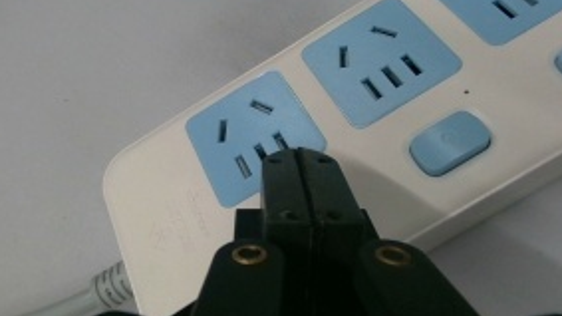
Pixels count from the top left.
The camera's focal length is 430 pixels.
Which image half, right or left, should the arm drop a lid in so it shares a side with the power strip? right
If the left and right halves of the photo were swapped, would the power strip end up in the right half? no
